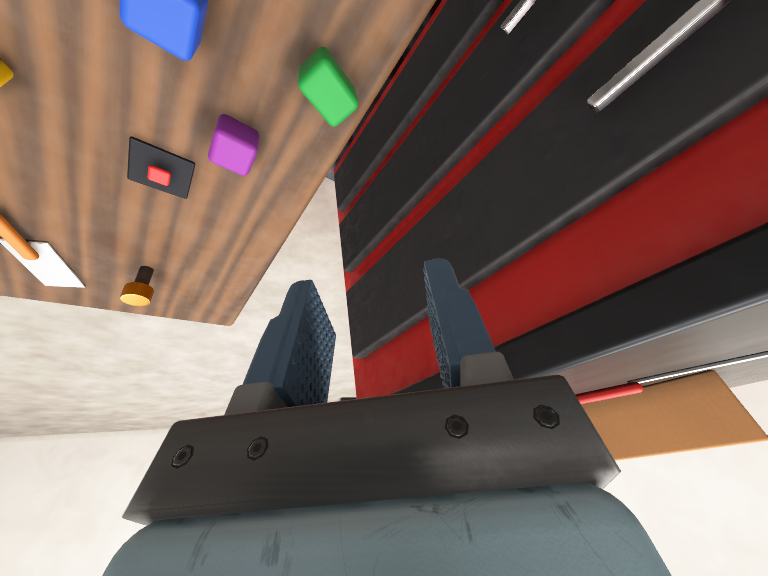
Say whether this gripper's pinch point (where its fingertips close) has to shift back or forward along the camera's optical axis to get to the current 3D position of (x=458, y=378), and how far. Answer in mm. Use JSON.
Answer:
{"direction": "back", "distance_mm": 50}

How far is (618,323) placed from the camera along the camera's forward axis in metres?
0.298

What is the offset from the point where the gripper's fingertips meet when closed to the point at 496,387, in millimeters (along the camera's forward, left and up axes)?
(-69, -29, -16)

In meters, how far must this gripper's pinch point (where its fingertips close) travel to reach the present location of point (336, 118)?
0.288

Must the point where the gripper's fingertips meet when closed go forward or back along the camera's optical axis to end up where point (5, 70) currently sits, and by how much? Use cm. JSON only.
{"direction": "forward", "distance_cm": 14.2}

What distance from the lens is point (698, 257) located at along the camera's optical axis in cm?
26.3

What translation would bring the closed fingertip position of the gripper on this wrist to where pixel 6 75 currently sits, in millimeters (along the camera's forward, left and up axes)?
(143, 365, 214)

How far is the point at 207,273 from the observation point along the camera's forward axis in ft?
1.899

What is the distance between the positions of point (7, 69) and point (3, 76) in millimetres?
11

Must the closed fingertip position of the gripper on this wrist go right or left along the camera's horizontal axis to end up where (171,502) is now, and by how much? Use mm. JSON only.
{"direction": "left", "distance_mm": 38}

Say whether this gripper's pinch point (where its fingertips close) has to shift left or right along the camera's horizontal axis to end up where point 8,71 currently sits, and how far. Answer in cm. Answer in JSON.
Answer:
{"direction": "left", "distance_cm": 36.6}

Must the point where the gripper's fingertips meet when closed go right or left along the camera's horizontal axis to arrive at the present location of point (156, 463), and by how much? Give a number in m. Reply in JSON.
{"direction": "left", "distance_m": 0.047}

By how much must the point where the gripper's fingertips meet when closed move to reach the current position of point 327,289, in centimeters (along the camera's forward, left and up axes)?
(210.2, 44.7, -0.6)

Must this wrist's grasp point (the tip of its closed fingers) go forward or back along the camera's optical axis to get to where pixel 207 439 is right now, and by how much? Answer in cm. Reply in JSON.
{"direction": "back", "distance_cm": 6.6}

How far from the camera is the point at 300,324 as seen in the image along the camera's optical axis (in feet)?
0.332

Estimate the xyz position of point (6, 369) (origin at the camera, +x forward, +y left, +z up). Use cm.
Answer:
(247.2, 333.5, -72.0)

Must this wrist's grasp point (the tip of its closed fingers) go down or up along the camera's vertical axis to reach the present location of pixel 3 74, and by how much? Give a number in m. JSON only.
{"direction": "up", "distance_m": 0.213}

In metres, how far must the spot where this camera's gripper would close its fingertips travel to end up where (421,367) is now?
0.500
